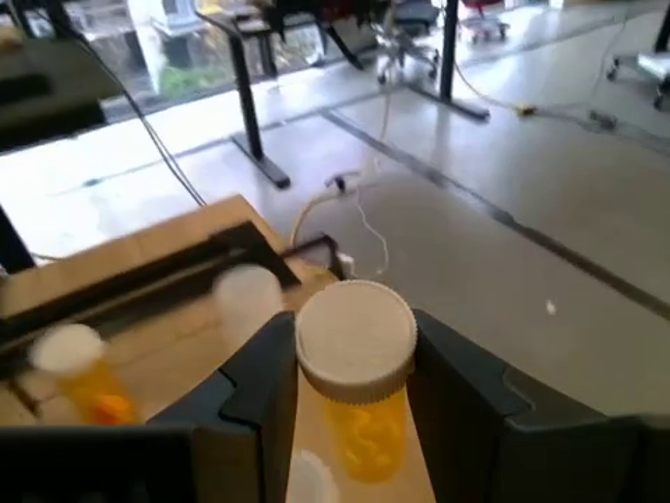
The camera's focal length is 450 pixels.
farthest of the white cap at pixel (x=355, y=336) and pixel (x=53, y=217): pixel (x=53, y=217)
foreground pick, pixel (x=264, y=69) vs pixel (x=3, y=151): pixel (x=3, y=151)
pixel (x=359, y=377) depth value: 0.3ft
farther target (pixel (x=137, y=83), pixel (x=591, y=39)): pixel (x=591, y=39)
